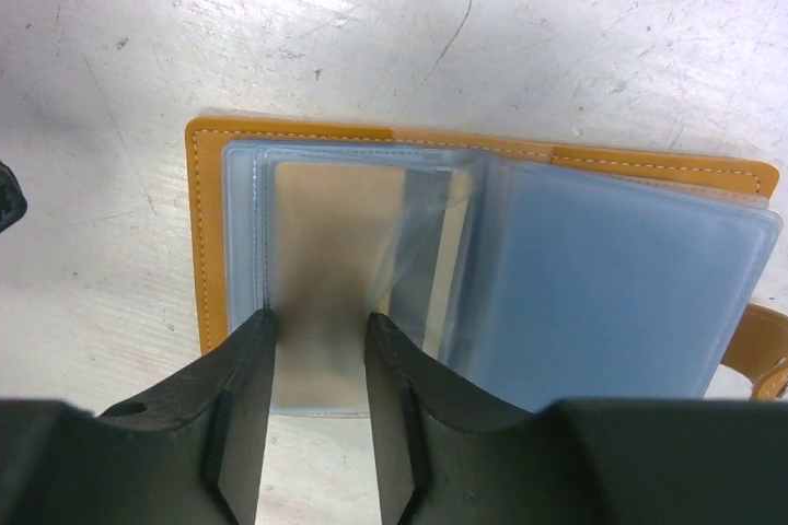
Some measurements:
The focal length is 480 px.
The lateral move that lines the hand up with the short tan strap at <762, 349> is 5 inches to the right.
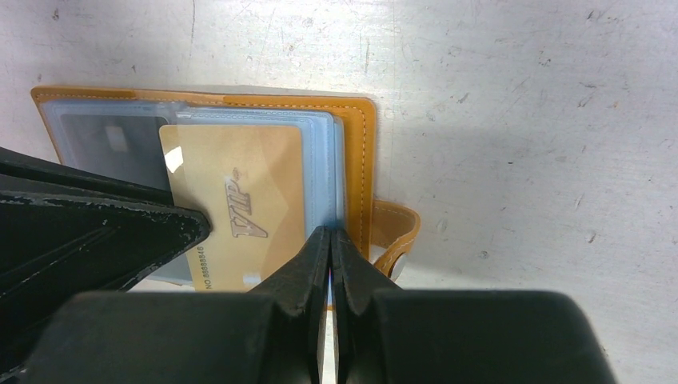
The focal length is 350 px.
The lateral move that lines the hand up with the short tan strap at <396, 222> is 1 inch to the right.
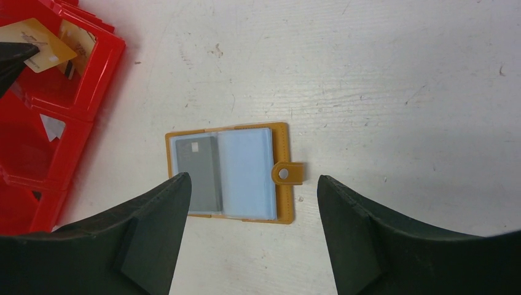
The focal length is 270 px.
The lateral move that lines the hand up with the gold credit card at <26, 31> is 12 inches to the left.
